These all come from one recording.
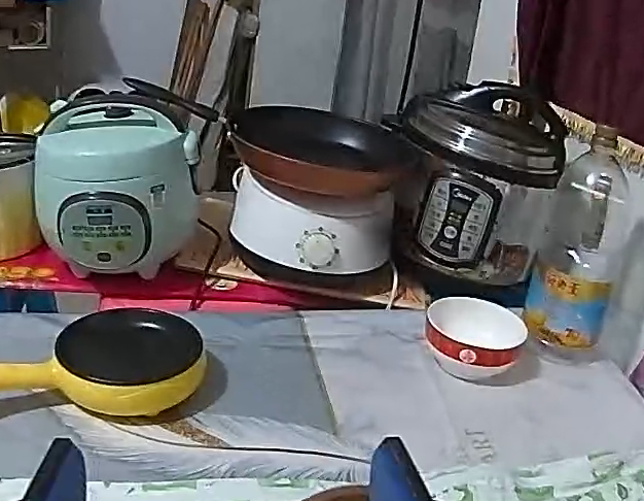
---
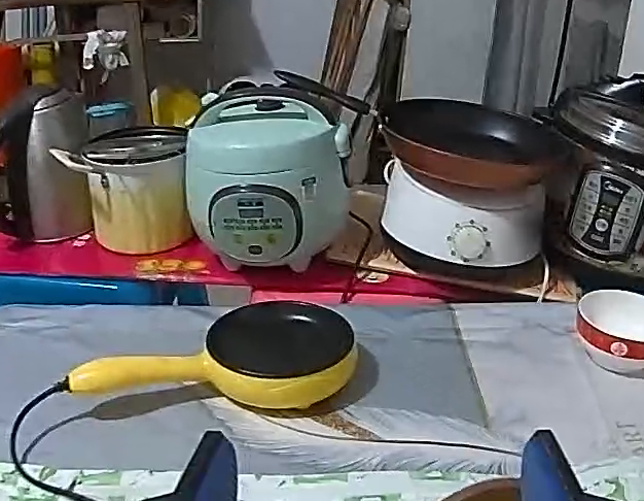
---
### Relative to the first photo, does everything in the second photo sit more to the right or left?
right

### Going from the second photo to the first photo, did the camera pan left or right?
right

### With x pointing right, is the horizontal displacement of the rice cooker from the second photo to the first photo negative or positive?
negative

